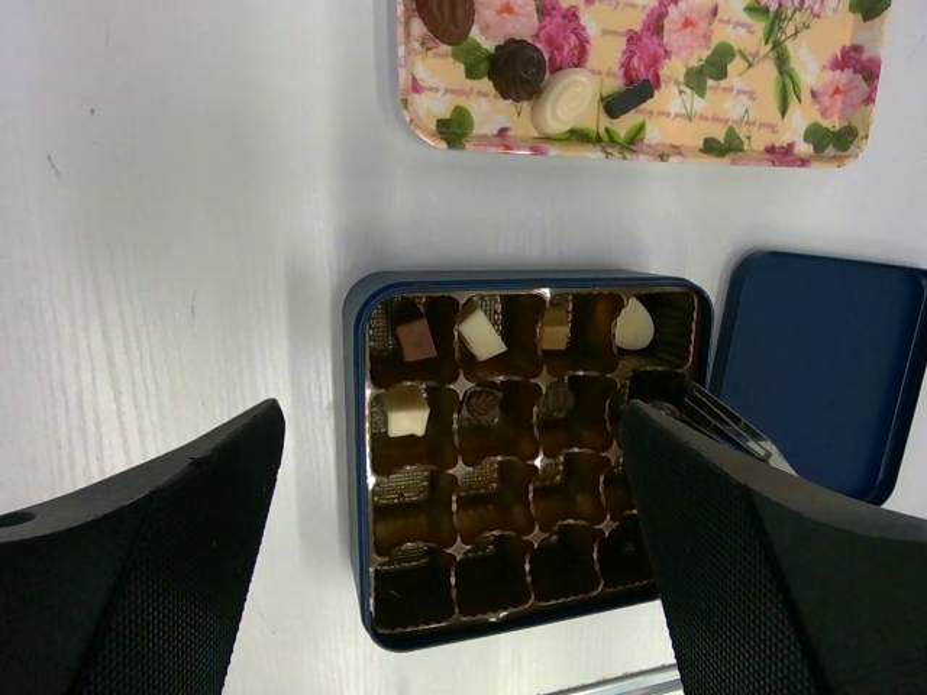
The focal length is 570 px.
> State whether the gripper appears to the left or right of the floral tray at [764, 83] in the photo.
left
> OK, so which way does the lid at [821, 355] need to be slid to line up with the gripper, left or right in this view?
left
> After a forward step of 36 centimeters, would the gripper's fingertips sit beyond the lid at [821, 355]? Write 1 for yes and 0 for no.
1
> Determine whether the lid at [821, 355] is down or up from the floral tray at [764, 83] in the image.
down
